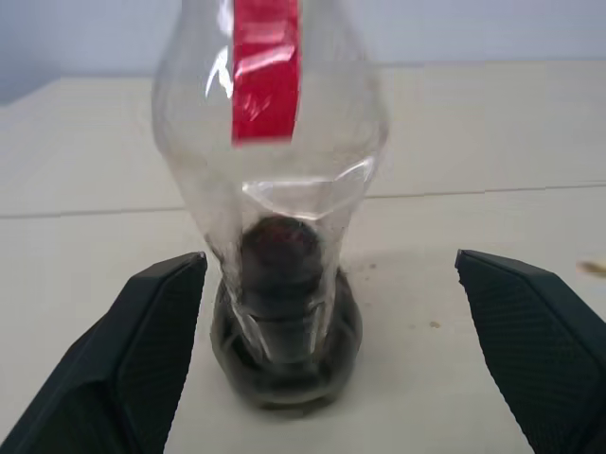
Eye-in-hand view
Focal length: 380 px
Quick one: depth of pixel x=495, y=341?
Pixel x=495, y=341 sits about 8.3 cm away.
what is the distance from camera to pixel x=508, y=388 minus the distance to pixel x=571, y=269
-11.9 cm, approximately.
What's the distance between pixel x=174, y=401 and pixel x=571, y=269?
Approximately 21.0 cm.
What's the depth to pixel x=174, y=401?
Looks like 7.4 cm.
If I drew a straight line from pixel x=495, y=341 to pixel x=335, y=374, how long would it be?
Just about 6.2 cm.
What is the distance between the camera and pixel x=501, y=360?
Its depth is about 8.1 cm.
